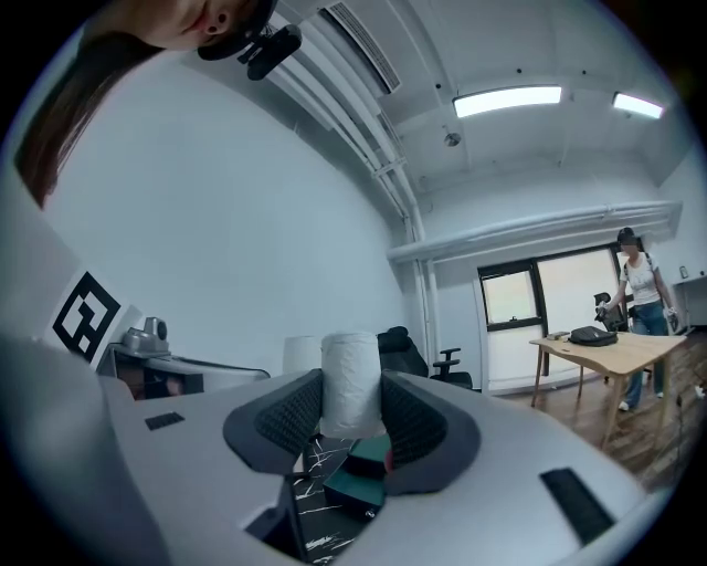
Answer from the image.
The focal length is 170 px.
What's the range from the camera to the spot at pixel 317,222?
Estimated at 115.9 centimeters.
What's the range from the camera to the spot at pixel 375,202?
Estimated at 224.3 centimeters.
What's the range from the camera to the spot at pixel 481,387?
Estimated at 176.4 centimeters.
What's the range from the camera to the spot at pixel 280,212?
Estimated at 88.4 centimeters.
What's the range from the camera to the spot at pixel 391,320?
Estimated at 204.2 centimeters.
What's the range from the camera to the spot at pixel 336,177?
Estimated at 147.7 centimeters.
